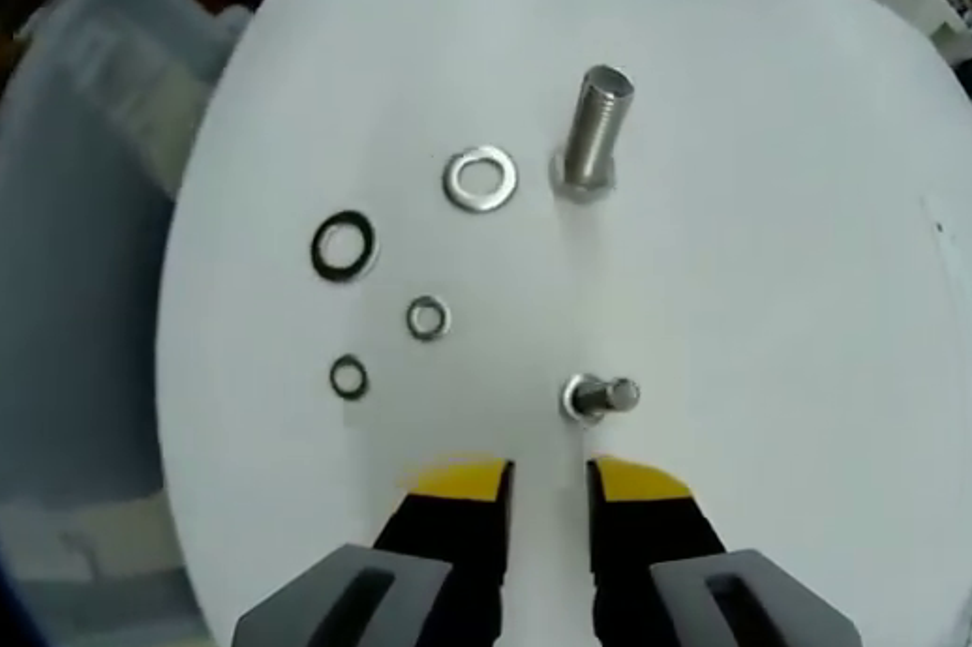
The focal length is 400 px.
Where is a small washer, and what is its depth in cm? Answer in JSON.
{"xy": [468, 201], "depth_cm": 18.2}
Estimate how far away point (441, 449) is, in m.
0.150
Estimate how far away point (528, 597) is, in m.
0.132
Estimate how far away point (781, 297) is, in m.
0.181
